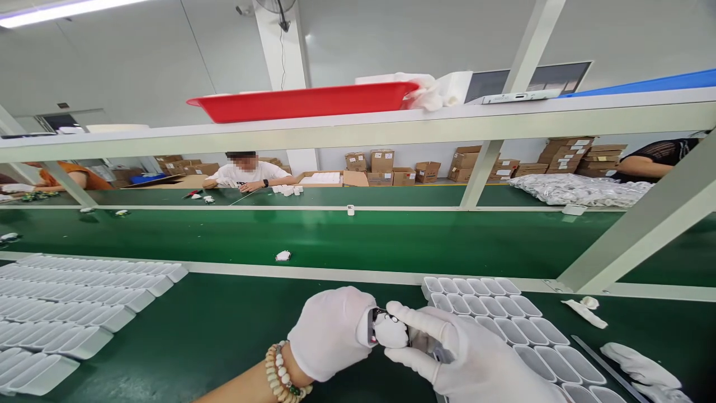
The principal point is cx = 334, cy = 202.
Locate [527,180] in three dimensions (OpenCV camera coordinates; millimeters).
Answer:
(1010, -155, 932)

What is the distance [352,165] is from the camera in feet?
10.374

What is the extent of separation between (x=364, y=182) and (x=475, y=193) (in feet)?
2.518

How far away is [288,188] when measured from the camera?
110.7cm

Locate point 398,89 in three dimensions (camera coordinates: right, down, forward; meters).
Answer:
(0.088, -0.209, 0.248)

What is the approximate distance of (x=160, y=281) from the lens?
1.454 ft

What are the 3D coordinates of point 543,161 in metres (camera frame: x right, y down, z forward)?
(4.148, -1.099, 3.538)

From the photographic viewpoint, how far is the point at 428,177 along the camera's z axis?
11.219 ft

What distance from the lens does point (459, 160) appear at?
3350mm

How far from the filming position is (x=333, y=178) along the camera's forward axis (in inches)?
60.43

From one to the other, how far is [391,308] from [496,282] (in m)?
0.332

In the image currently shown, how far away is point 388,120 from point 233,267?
0.622 metres

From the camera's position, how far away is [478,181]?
0.687 m

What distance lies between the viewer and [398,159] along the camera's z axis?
10.419 ft

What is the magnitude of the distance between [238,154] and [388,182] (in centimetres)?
272.5

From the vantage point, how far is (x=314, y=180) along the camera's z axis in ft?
5.119
